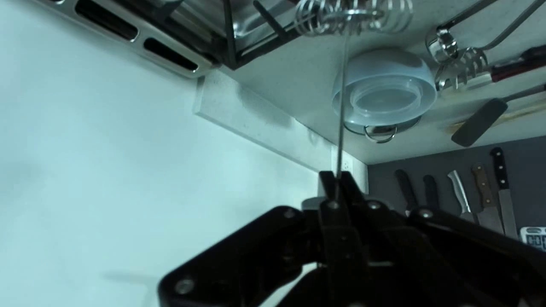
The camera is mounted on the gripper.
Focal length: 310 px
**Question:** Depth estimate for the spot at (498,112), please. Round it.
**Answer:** About 63 cm.

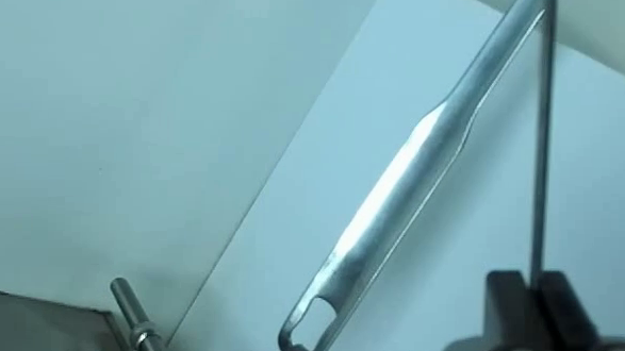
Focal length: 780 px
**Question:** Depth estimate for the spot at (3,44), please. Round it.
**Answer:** About 36 cm.

